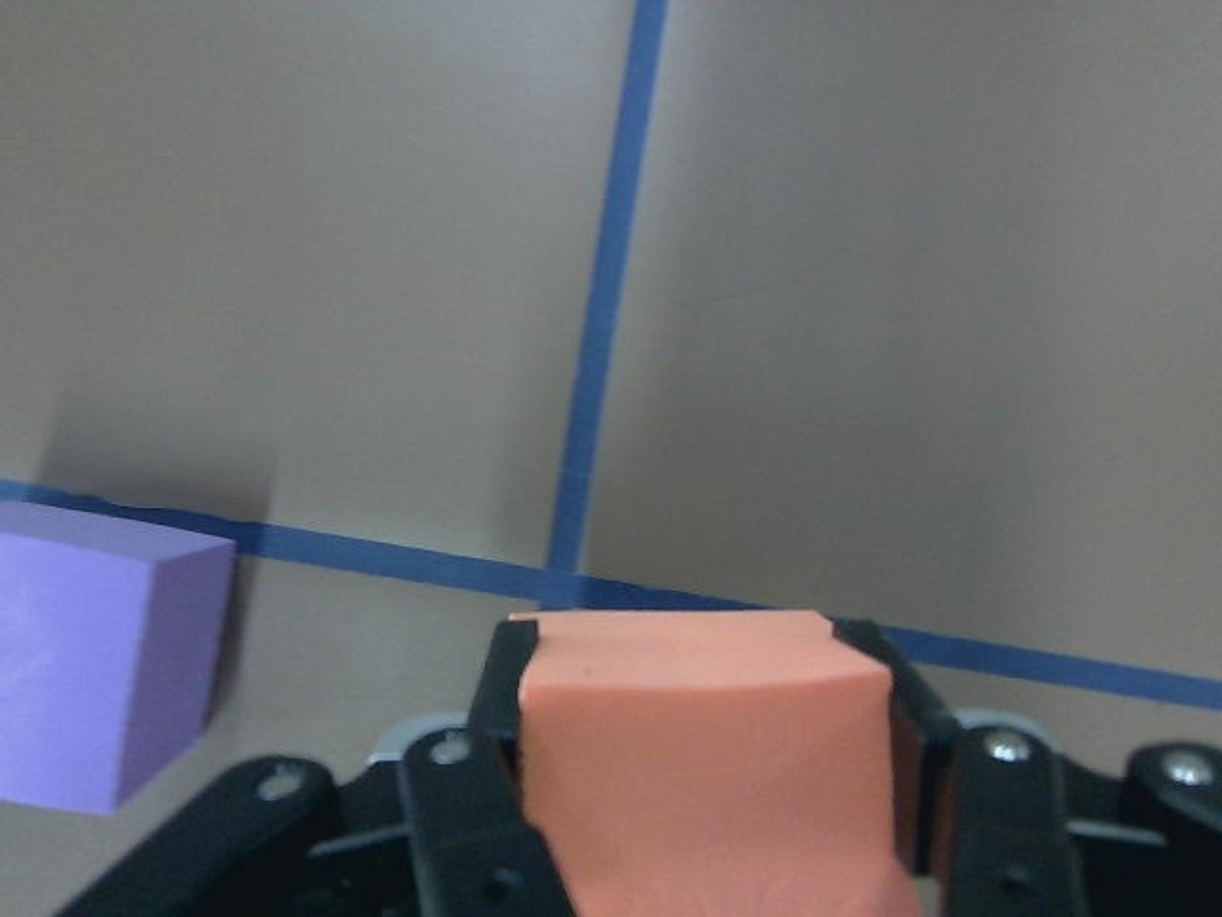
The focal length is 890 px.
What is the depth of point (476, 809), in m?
0.095
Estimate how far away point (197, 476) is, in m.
0.261
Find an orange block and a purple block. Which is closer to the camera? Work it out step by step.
Orange block: pixel (707, 753), depth ~ 12.9 cm
Purple block: pixel (111, 602), depth ~ 20.0 cm
Compare the depths: 12.9 < 20.0
Answer: orange block
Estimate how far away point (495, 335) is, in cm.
27.2
